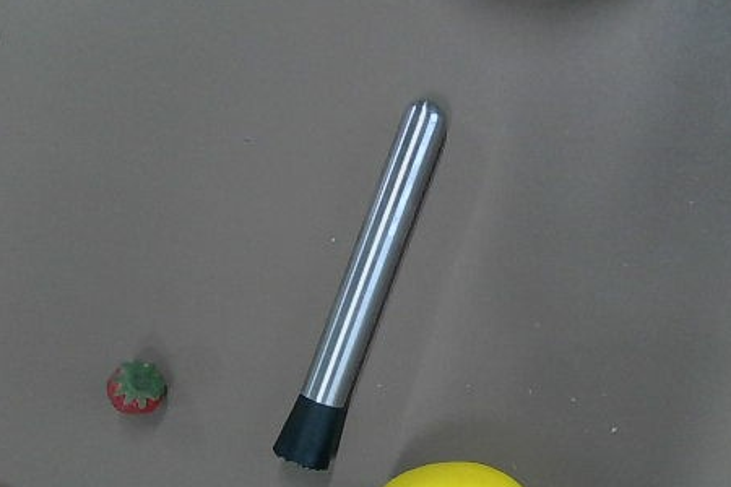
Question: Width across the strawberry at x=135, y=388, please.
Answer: about 3.3 cm

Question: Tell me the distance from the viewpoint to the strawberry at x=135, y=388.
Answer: about 43.5 cm

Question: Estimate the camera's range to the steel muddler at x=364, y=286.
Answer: about 40.2 cm

